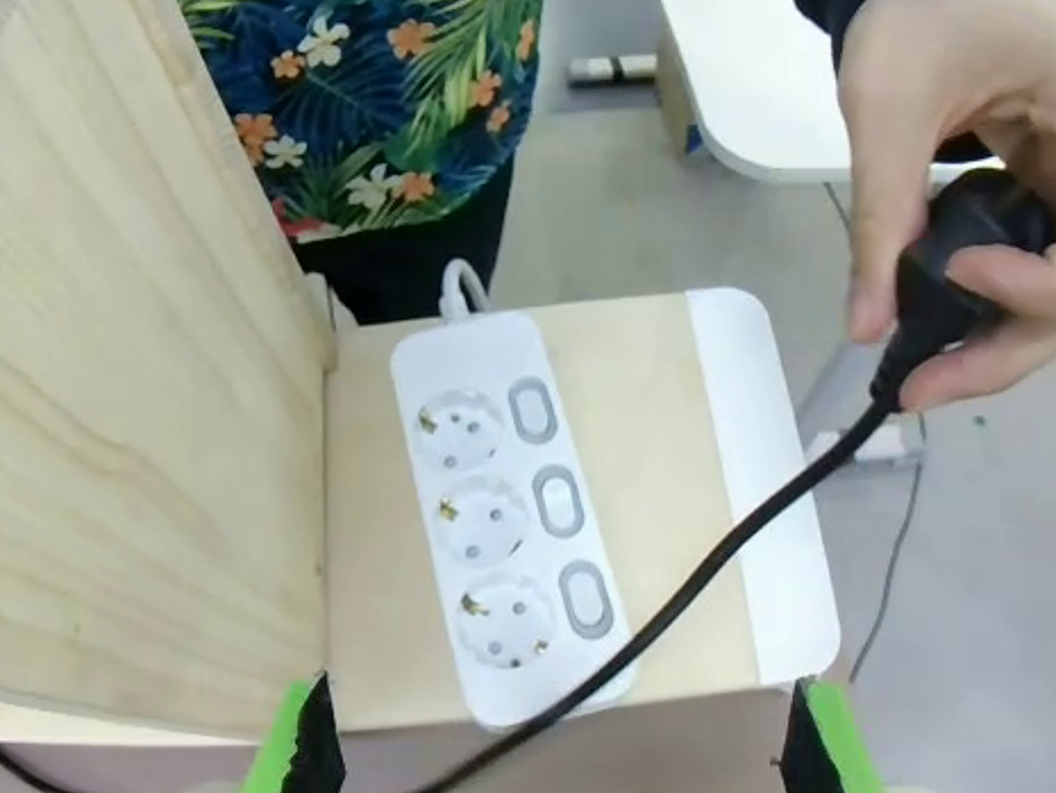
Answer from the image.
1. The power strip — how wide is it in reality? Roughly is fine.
~7 centimeters.
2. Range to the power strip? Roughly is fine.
~33 centimeters.
